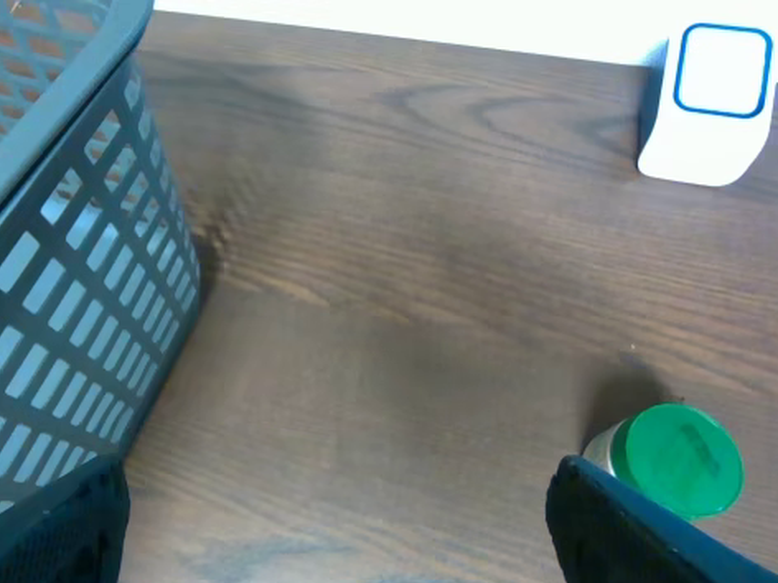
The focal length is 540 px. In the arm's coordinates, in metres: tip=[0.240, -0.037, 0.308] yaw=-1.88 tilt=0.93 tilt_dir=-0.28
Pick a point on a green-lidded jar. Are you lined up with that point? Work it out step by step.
Green-lidded jar: pixel (668, 452)
Where the gripper would land if lowered straight down: (349, 550)
Offset right in the image ≈ 0.193 m
Offset up in the image ≈ 0.051 m
Image right, in the arm's axes = (cos(yaw), sin(yaw)) = (cos(-1.88), sin(-1.88)) = (-0.304, -0.953)
Image up, in the arm's axes = (-sin(yaw), cos(yaw)) = (0.953, -0.304)
Move = offset right × image right + offset up × image up = 0.193 × (-0.304, -0.953) + 0.051 × (0.953, -0.304) = (-0.010, -0.199) m
Target = tip + move = (0.240, -0.037) + (-0.010, -0.199) = (0.230, -0.236) m
Distance to move = √((-0.010)² + (-0.199)²) = 0.199 m
Lined up (within 0.02 m)? 0.199 ≥ 0.02, so no
